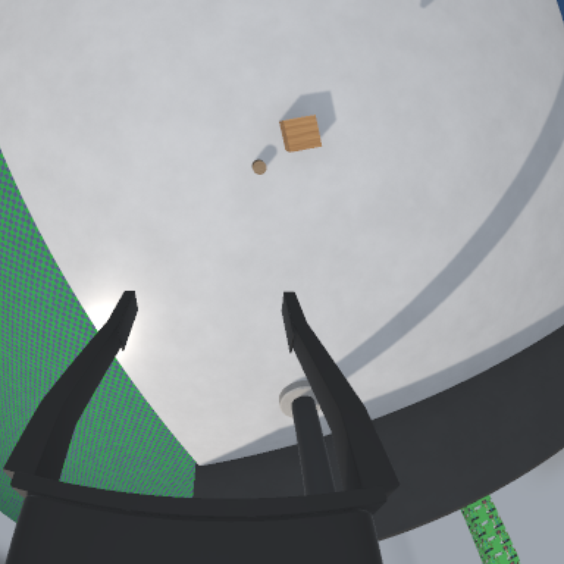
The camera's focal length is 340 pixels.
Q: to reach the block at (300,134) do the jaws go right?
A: yes
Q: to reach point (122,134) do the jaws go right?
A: no
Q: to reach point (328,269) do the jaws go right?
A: yes
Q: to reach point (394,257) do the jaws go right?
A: yes
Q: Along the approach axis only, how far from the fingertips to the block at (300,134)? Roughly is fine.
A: 11 inches
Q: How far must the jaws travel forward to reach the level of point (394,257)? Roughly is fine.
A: 12 inches
